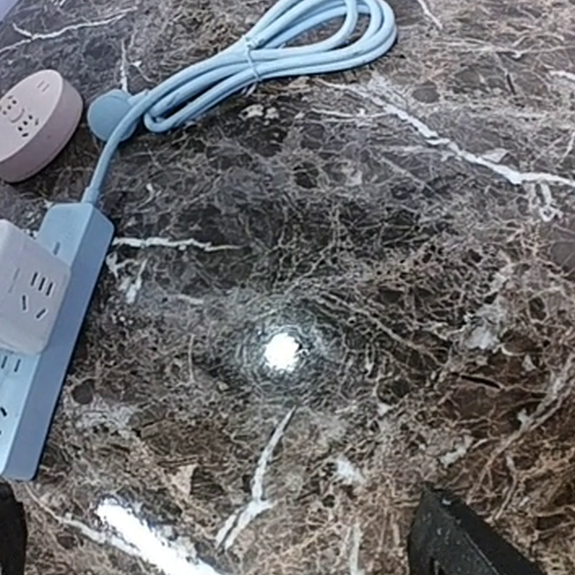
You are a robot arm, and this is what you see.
Q1. Moving forward 0.06 m along where it's aimed, does the hand stay short of the power strip at pixel (7, 434)? Reply YES or NO.
A1. YES

Q2. How far left or right should I steer the arm to line up with the power strip at pixel (7, 434)? In m, please.
A2. 0.117 m left

